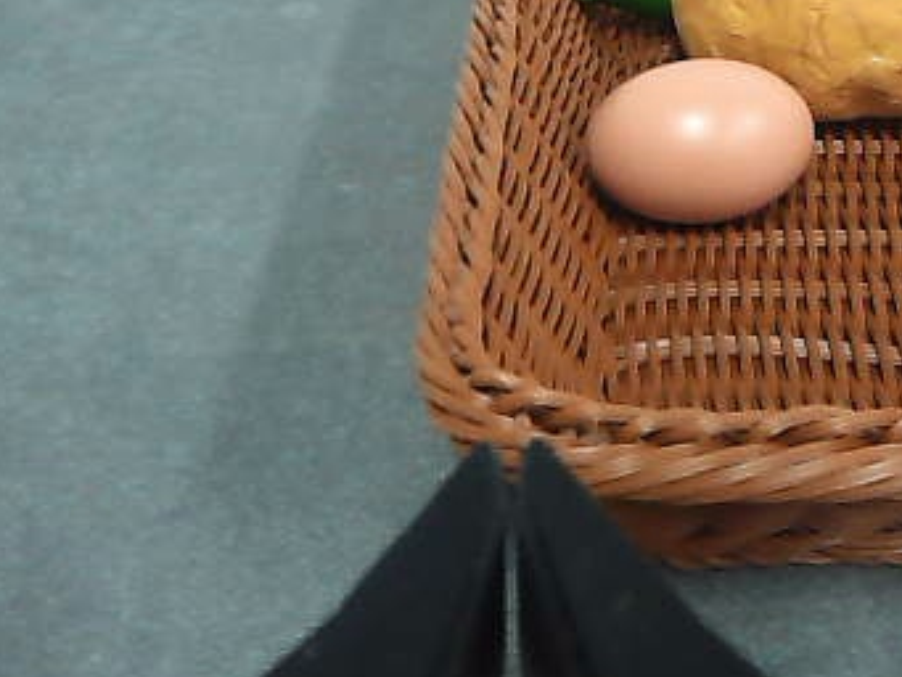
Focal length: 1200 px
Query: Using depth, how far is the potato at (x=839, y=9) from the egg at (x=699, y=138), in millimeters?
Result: 59 millimeters
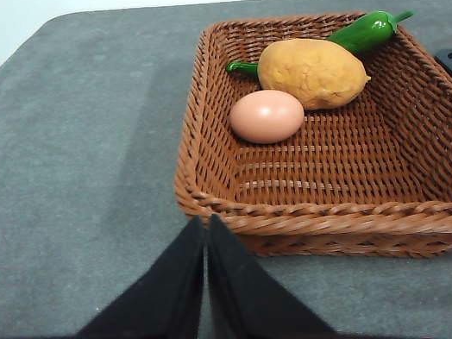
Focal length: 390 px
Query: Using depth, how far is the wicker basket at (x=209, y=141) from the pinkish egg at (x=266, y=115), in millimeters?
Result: 57 millimeters
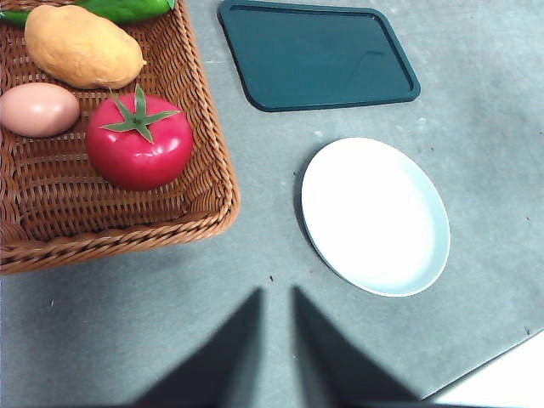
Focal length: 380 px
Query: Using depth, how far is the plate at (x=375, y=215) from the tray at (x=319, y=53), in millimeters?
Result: 235 millimeters
